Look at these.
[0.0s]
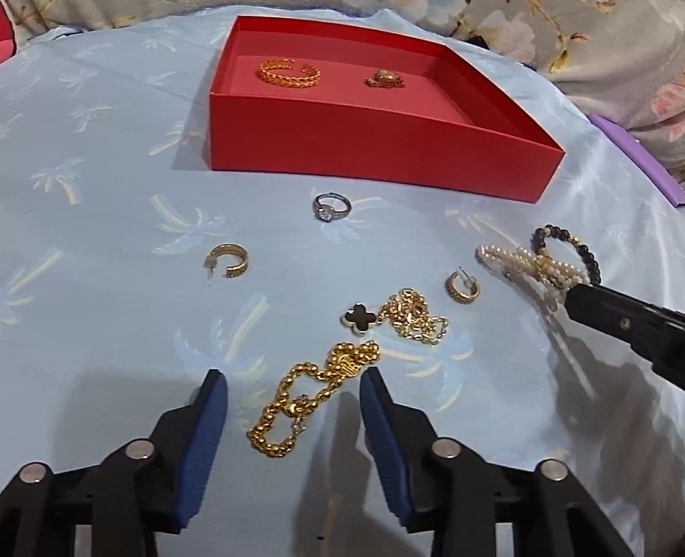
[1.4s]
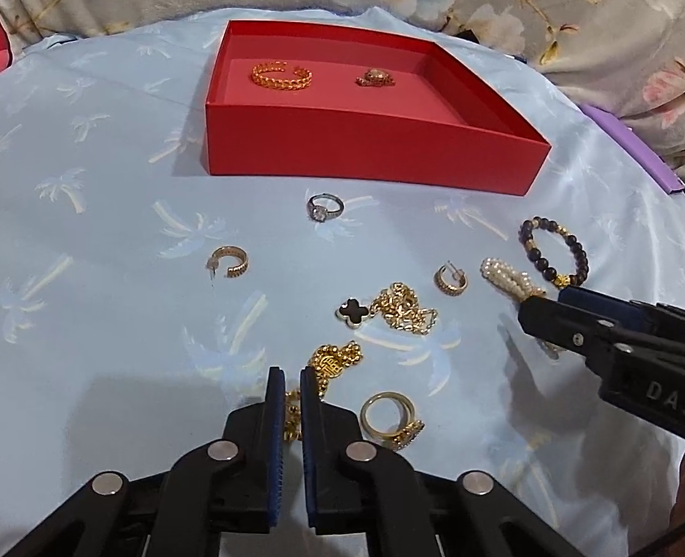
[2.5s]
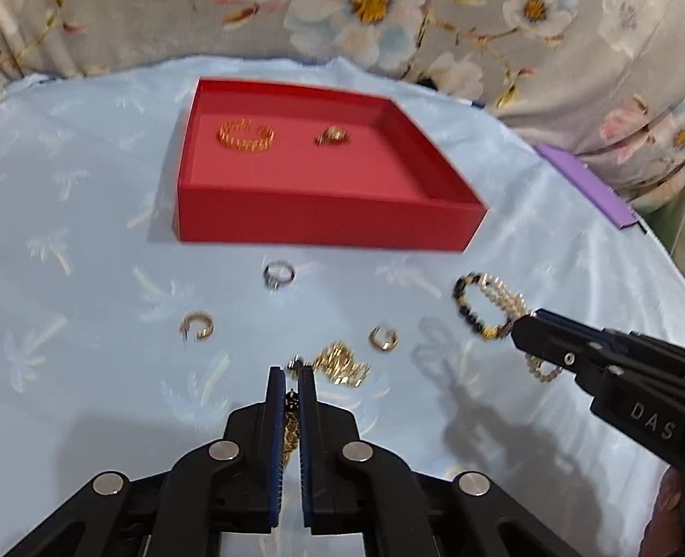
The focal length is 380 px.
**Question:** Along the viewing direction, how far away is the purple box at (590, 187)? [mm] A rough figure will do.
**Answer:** 625 millimeters, roughly.

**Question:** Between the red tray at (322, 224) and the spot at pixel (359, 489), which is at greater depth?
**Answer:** The red tray at (322, 224) sits farther back.

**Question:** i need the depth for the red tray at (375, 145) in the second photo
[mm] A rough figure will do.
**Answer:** The red tray at (375, 145) in the second photo sits about 219 millimeters away.

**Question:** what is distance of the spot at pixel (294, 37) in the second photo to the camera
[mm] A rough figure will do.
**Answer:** Close to 352 millimeters.

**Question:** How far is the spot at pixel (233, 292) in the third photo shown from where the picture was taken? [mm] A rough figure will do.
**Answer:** Depth: 229 millimeters.

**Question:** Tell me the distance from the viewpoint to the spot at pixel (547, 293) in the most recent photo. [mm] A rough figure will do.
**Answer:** It's roughly 325 millimeters from the lens.

